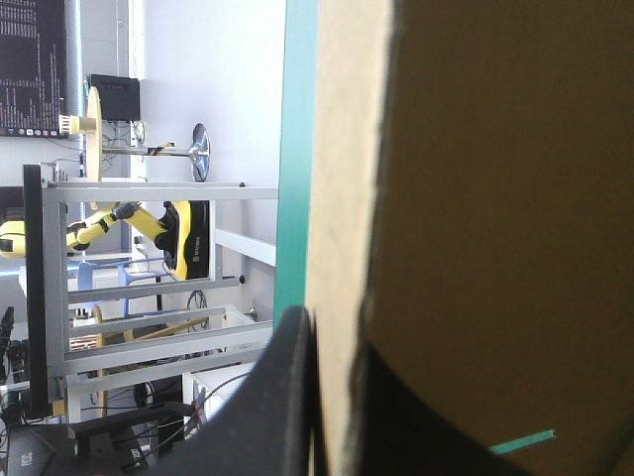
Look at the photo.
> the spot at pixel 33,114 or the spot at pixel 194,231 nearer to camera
The spot at pixel 194,231
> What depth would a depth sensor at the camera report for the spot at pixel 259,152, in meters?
2.48m
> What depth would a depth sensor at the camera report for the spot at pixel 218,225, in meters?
3.01m
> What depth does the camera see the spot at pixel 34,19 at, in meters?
4.26m
